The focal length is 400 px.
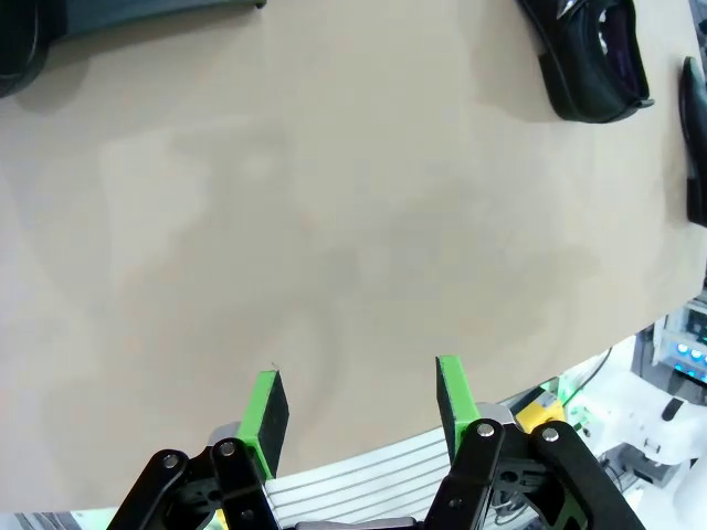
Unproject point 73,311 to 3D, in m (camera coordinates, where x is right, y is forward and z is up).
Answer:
(-0.218, 0.254, -0.031)

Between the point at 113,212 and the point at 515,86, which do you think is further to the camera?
the point at 515,86

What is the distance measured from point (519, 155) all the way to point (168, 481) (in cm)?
37.2

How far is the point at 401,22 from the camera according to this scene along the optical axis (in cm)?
28.4

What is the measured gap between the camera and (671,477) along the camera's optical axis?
1.906 m

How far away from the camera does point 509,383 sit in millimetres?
413

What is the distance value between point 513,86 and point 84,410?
1.582ft

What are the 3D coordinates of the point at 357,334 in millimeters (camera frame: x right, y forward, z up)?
(1, 336, -53)

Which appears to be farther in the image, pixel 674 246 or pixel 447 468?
pixel 447 468

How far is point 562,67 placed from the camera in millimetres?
304

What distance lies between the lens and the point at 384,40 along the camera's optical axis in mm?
284

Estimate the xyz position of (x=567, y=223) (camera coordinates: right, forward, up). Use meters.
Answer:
(0.227, 0.388, 0.052)

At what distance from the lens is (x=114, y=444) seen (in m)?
0.286

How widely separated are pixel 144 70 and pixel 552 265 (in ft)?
1.376

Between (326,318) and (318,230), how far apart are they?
0.237ft

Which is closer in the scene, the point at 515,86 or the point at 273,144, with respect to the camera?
the point at 273,144

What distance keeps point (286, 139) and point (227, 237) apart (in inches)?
3.32

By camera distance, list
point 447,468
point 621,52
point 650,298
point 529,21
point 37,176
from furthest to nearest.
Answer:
1. point 447,468
2. point 650,298
3. point 529,21
4. point 621,52
5. point 37,176

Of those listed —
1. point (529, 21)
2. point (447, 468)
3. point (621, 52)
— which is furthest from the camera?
point (447, 468)

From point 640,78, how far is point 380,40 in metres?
0.254

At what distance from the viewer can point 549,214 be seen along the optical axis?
376 millimetres

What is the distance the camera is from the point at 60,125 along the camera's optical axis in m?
0.221

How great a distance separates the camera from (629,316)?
47.1 cm
